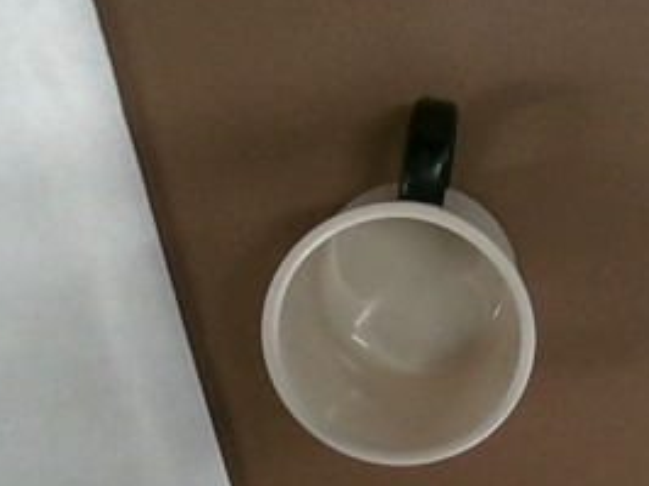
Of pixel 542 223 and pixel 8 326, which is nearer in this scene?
pixel 542 223

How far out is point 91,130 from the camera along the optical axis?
42.1cm

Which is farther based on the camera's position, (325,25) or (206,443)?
(206,443)

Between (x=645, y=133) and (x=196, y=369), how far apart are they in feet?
0.726

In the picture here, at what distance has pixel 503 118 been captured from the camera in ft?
1.280

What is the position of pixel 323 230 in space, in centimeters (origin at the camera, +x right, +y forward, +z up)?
(0.1, 33.0, 0.4)

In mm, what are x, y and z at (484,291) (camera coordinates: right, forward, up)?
(69, 406, -21)

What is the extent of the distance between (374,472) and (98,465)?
127mm

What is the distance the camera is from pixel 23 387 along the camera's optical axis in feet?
1.481

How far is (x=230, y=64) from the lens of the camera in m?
0.406

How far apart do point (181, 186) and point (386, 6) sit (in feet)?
0.375

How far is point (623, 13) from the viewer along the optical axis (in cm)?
37.3

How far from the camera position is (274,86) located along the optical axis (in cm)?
40.5

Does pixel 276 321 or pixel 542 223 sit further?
pixel 542 223

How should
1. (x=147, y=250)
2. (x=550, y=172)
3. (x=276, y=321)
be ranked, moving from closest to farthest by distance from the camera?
(x=276, y=321)
(x=550, y=172)
(x=147, y=250)

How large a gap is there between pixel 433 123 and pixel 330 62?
58 millimetres

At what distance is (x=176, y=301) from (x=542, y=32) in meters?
0.194

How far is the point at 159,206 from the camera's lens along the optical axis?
425mm

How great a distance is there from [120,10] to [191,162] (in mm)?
64

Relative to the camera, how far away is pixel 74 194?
1.404 ft

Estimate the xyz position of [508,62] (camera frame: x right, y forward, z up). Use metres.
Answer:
(0.075, 0.385, 0.073)

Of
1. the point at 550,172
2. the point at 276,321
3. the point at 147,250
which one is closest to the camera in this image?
the point at 276,321

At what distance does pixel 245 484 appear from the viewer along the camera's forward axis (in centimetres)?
44.6
